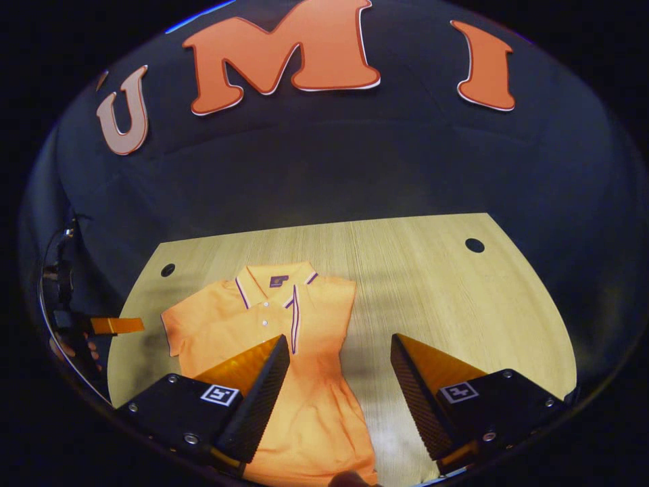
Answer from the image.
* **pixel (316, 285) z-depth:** 0.429m
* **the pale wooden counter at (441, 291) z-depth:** 0.367m
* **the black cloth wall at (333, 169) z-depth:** 0.410m
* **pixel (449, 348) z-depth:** 0.267m
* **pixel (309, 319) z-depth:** 0.367m
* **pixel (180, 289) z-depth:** 0.456m
